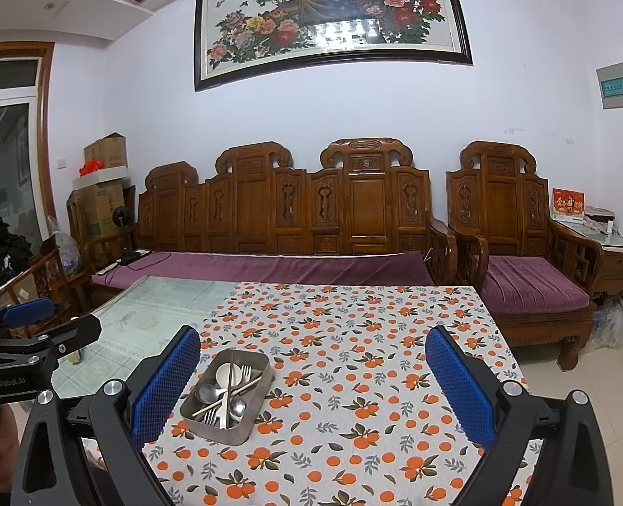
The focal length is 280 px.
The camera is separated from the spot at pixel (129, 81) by 5.5 ft.
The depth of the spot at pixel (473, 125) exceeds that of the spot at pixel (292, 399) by 2.6 ft.
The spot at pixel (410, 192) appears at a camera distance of 4.8 ft.
